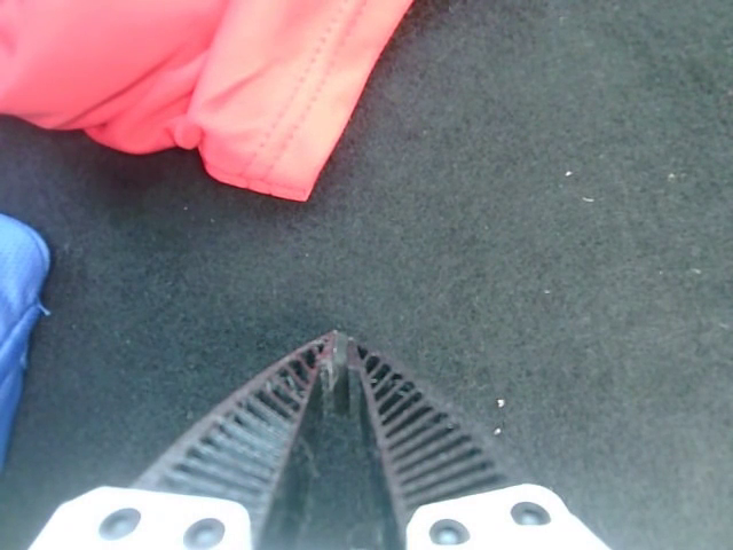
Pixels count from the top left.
Distance, the surface at <577, 99> to the surface at <214, 437>? (in cm) Tell me briefly.
Answer:
They're about 14.3 centimeters apart.
distance from camera to the surface at <40, 385>? (in cm) Tell me briefly.
Answer:
Maybe 17.5 centimeters.
Quick one: the surface at <214, 437> nearer the lens than the surface at <463, 229>?
Answer:
Yes.
If you stretched a string from the surface at <395, 154> straight to the surface at <40, 385>, how long would it be? (in cm) Tell me briefly.
Answer:
I get 14.3 centimeters.
Taking depth into account, what's the distance between the surface at <433, 267> and the surface at <284, 237>? (in cm) Tell me briefly.
Answer:
It's about 5.1 centimeters.
I want to know how far the surface at <395, 154> is from the camera. (in cm) Tell me briefly.
Answer:
16.9 centimeters.
